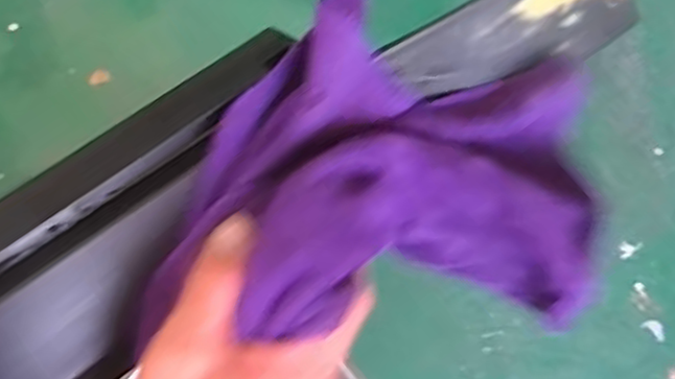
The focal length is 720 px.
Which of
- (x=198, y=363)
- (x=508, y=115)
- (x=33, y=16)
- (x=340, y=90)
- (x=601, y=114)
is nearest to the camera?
(x=198, y=363)

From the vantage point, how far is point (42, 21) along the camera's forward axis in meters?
1.03

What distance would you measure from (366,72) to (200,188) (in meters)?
0.10

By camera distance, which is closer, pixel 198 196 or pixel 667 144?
pixel 198 196

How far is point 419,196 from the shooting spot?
0.34 m

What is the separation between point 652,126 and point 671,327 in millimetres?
297

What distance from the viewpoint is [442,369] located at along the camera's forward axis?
106.2 cm

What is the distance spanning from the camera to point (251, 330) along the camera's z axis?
0.994 ft

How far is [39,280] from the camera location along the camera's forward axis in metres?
0.32

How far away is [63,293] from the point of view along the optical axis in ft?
1.08

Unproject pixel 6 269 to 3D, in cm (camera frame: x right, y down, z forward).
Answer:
(-15.7, 3.8, 33.1)

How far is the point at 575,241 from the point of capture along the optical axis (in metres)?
0.36

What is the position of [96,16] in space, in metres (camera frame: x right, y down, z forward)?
(-0.362, -0.261, 1.047)

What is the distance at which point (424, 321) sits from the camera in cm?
107.7

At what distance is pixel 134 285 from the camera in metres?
0.34

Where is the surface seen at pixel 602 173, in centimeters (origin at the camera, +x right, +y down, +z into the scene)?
(39.1, -2.4, 109.6)

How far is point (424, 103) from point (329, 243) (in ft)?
0.35

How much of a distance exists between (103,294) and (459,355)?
2.629 feet

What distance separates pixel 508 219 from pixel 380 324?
2.468 feet

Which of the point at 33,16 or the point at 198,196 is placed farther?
the point at 33,16

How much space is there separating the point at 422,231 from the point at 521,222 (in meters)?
0.05

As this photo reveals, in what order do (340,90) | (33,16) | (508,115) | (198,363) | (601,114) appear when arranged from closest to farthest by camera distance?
(198,363) → (340,90) → (508,115) → (33,16) → (601,114)

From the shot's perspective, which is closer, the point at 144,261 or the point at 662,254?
the point at 144,261
